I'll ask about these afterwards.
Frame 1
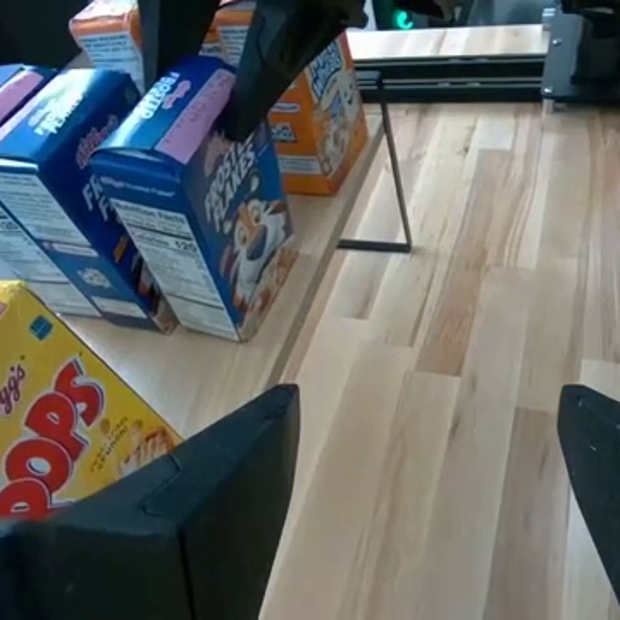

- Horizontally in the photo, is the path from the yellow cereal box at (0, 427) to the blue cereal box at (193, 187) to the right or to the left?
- Right.
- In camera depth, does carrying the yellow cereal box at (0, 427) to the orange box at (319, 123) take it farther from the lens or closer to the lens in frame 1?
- Farther.
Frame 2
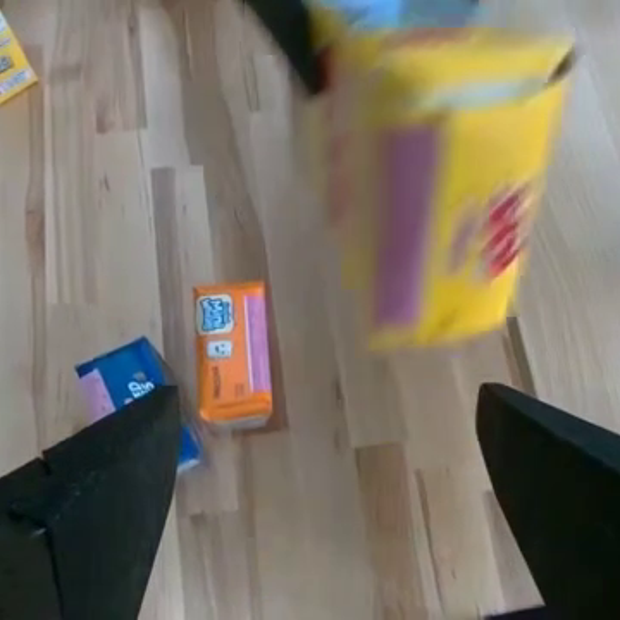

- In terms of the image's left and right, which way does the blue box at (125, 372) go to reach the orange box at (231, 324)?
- Right.
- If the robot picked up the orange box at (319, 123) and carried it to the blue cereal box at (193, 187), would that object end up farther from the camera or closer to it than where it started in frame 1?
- Closer.
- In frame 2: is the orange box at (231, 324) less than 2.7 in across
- Yes.
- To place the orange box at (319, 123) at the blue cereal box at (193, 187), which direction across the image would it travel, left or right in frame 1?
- Left.
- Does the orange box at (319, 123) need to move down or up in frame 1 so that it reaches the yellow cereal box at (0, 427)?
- Down.
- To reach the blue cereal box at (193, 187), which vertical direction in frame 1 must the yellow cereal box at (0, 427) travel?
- Up.
